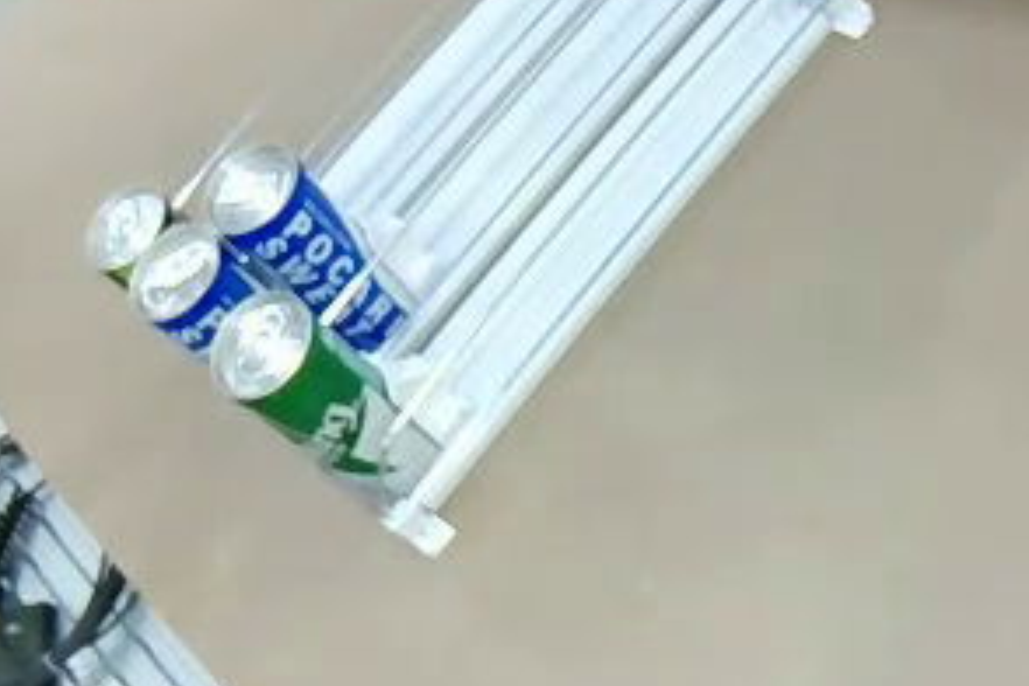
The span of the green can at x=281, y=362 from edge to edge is 4.7 centimetres.
